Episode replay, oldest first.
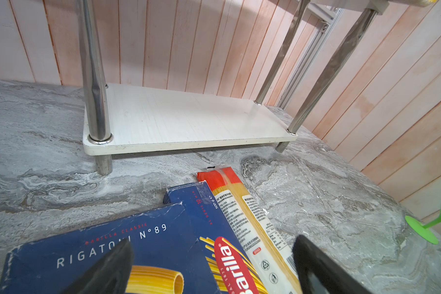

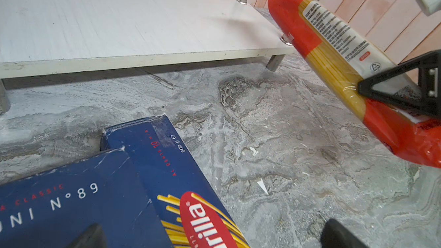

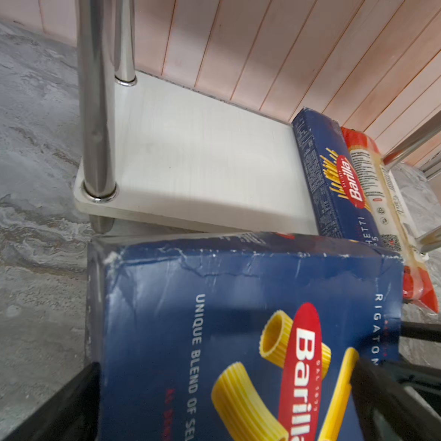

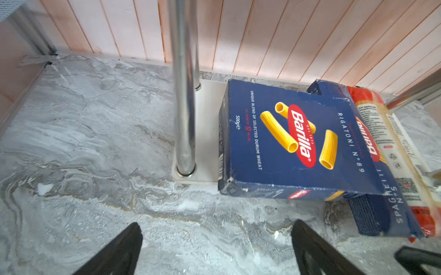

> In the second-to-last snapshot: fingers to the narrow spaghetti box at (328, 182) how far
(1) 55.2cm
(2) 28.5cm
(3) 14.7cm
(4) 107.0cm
(2)
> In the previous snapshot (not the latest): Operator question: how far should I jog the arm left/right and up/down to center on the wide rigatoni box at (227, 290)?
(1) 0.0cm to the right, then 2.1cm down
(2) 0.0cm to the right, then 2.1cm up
(2)
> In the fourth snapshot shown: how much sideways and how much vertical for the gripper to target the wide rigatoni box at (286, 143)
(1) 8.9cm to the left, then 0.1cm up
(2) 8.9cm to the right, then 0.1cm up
(2)
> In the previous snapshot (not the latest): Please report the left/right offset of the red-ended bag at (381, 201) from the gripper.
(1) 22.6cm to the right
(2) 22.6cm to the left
(1)
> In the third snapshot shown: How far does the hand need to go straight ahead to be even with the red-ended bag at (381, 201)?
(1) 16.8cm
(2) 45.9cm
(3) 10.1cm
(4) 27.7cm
(4)
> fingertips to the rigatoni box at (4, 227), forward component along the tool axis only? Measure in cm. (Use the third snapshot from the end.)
1.8cm.
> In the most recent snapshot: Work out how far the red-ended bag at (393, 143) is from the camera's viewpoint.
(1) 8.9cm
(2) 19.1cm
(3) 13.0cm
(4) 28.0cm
(4)
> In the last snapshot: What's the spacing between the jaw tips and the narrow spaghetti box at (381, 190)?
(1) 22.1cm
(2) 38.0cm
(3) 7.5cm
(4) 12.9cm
(1)
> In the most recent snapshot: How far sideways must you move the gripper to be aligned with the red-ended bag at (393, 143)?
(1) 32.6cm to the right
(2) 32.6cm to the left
(1)
